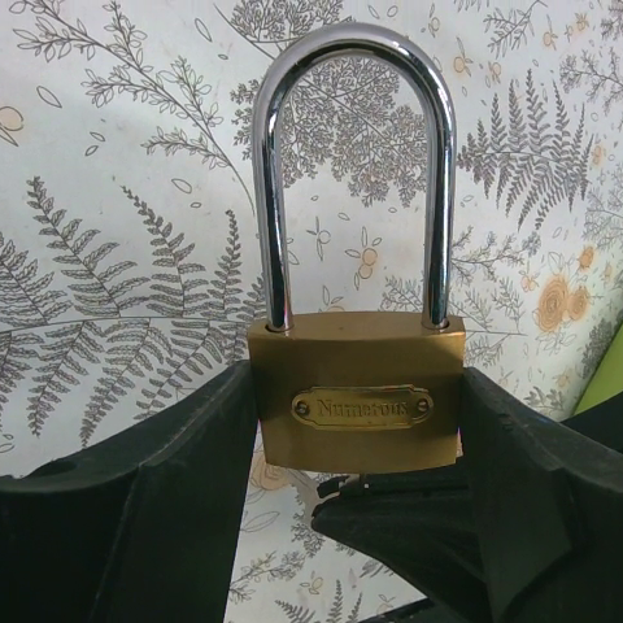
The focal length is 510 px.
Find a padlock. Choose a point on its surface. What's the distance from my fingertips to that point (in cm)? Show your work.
Where the fingertips would meet: pixel (357, 377), depth ≈ 14.9 cm
Padlock: pixel (357, 409), depth ≈ 13.6 cm
Forward = object depth − fingertip depth = 13.6 − 14.9 = -1.3 cm
Right of the fingertips ≈ 0.0 cm
Down from the fingertips ≈ 0.7 cm
Distance = √(forward² + right² + down²) = √((-1.3)² + 0.0² + 0.7²) = 1.5 cm
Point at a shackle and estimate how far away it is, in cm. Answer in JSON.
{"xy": [354, 39], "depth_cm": 10.1}
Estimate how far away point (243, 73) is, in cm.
20.7
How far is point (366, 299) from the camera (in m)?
0.275
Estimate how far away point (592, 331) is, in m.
0.454
